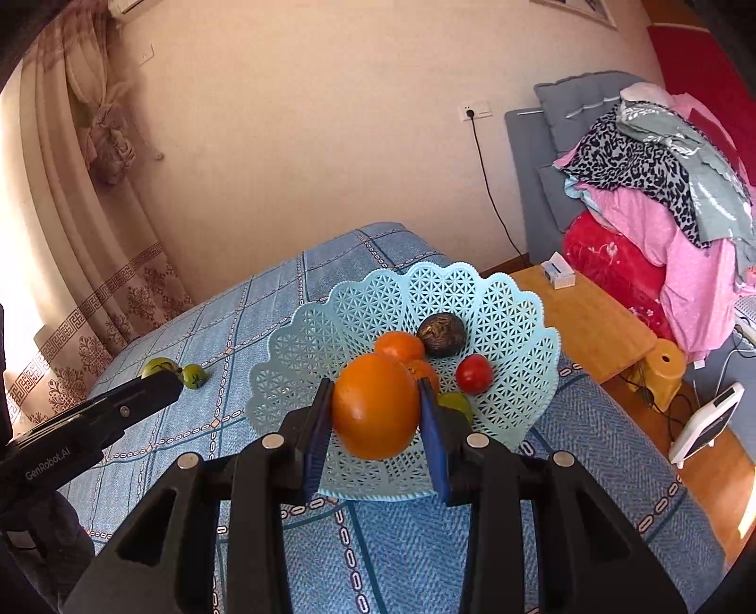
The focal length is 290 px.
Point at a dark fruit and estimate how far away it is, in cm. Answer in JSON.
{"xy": [442, 333], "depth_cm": 23.2}
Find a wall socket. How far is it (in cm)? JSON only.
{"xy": [481, 107], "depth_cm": 107.5}
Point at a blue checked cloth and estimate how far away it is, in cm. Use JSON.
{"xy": [363, 557], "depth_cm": 12.6}
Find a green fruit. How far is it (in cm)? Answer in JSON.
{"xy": [450, 397], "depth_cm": 17.7}
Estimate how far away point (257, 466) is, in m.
0.067
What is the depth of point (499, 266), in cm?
153.0
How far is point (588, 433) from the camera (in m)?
0.140
